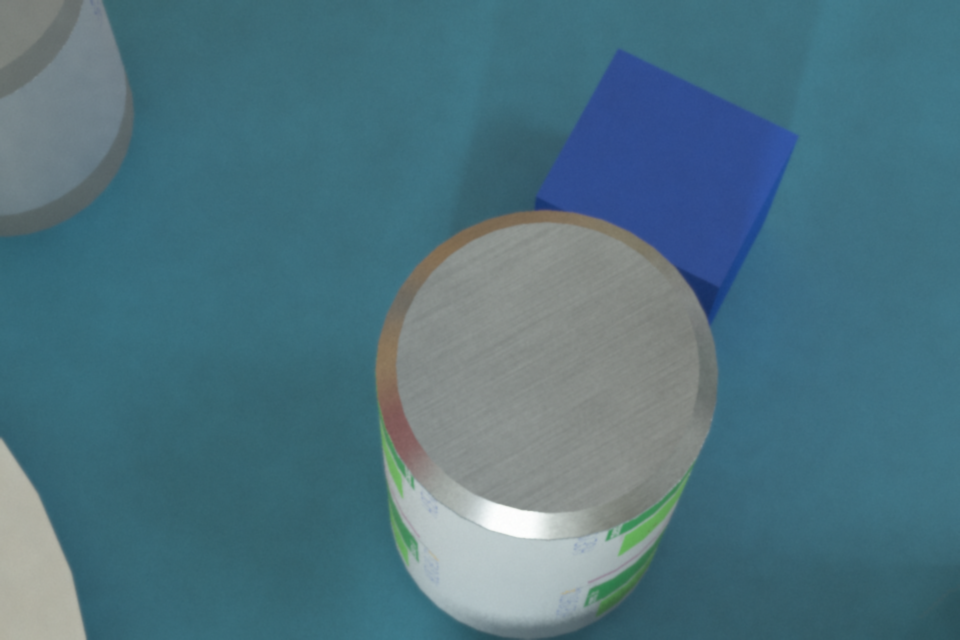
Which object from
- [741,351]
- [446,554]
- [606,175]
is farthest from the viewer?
[741,351]

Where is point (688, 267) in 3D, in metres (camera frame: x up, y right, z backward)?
(0.012, 0.047, -0.498)

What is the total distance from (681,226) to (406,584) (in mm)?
111

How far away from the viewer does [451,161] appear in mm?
566

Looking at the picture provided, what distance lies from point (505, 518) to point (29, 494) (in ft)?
0.495

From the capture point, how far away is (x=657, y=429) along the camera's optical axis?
0.419m

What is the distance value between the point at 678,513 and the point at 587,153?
0.094m

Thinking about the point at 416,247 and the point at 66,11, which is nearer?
the point at 66,11

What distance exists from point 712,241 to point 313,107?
4.88 inches

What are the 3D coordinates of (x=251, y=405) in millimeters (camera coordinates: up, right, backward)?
(-21, -56, -546)

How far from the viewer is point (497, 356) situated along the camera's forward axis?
0.423 metres

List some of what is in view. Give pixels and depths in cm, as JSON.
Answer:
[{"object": "block", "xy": [672, 171], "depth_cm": 50.5}]

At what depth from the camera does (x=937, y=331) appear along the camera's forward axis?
55.4 cm

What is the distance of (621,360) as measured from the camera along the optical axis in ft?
1.389

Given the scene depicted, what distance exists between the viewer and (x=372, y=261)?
55.8cm

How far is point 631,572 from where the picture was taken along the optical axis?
1.602 feet

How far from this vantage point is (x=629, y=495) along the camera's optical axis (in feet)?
1.365

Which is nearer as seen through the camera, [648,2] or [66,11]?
[66,11]
